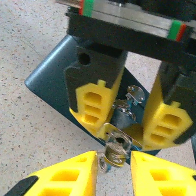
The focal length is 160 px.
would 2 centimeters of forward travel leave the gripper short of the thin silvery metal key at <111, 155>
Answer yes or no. no
